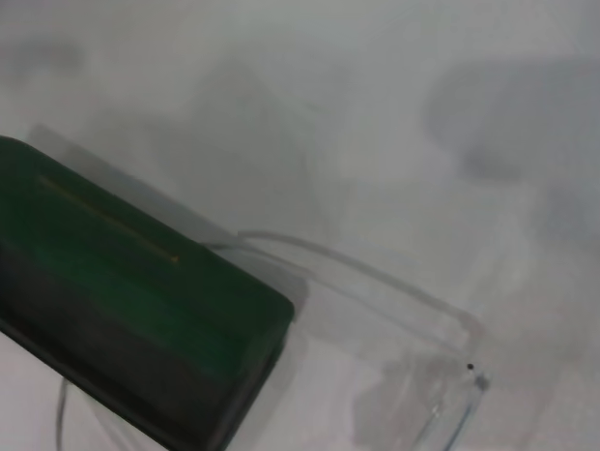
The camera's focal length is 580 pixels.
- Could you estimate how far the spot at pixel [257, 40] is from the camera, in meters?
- 0.292m
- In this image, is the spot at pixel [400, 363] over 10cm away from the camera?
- Yes
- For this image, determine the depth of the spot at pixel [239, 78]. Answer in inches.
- 11.4in
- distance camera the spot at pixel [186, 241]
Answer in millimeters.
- 273mm
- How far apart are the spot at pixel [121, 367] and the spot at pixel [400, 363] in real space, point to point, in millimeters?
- 128mm
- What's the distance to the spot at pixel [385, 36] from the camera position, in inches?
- 11.1in
